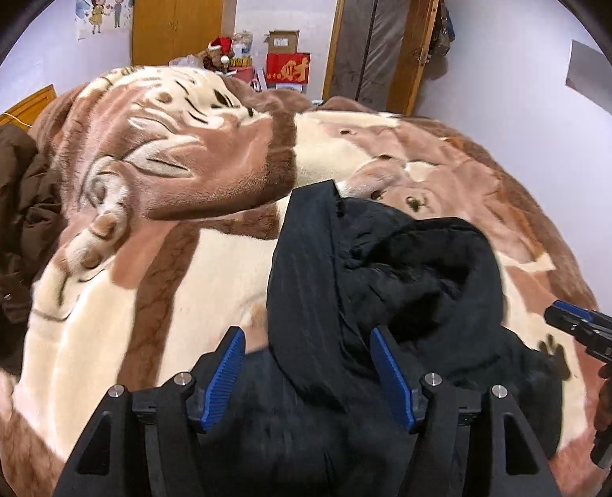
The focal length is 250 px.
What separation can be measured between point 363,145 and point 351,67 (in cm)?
245.4

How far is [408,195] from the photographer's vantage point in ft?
1.488

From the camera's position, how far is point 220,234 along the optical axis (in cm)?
34.4

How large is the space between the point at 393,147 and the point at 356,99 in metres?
2.486

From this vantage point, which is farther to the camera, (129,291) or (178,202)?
(178,202)

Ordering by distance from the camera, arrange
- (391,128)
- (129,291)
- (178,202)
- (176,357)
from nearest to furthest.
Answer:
1. (176,357)
2. (129,291)
3. (178,202)
4. (391,128)

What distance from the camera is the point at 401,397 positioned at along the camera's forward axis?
0.212ft

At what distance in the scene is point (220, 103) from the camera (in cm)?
46.5

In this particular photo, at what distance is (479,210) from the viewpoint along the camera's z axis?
0.471 metres

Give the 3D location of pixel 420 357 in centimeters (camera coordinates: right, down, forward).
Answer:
(10.9, 10.1, 19.6)

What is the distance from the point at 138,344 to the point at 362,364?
9.73 inches

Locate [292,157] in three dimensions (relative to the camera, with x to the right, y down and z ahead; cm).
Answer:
(-2.3, -16.1, 41.2)

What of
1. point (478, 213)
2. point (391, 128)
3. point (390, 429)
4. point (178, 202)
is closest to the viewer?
point (390, 429)

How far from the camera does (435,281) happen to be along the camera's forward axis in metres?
0.211

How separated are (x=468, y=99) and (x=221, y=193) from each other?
205.7 centimetres

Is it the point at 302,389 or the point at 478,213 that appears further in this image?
the point at 478,213

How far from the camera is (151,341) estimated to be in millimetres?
224

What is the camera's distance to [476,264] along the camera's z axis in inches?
9.23

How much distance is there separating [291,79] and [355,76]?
833 mm

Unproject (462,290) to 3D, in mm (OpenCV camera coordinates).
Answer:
(170, 43, 224)

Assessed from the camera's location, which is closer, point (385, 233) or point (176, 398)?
point (176, 398)

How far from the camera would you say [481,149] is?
69.0 cm

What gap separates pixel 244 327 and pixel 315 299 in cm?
9.7
